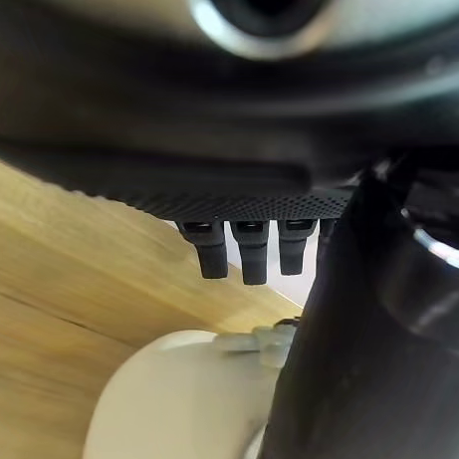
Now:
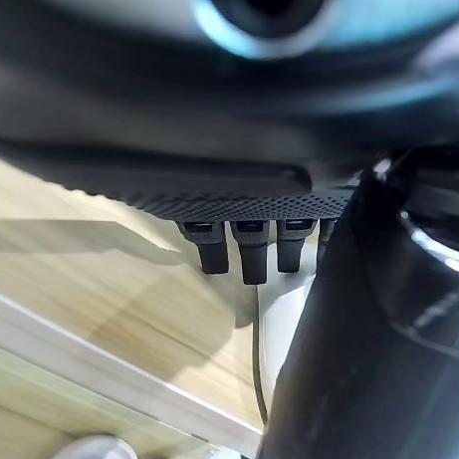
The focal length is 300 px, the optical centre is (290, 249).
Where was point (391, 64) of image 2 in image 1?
on the gripper
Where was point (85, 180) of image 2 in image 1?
on the gripper
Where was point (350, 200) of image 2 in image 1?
on the gripper
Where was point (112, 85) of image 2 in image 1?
on the gripper
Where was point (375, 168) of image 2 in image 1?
on the gripper
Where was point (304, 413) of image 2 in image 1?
on the gripper
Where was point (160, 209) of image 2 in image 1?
on the gripper
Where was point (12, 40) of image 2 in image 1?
on the gripper
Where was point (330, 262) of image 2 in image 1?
on the gripper
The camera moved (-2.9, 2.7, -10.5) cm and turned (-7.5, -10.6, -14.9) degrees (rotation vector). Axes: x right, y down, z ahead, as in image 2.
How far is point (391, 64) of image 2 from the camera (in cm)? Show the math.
Match in image 1: it moves with the camera, so can't triangulate
Estimated depth ≈ 4.4 cm
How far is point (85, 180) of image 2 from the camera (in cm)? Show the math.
Match in image 1: it moves with the camera, so can't triangulate
Estimated depth ≈ 6.0 cm
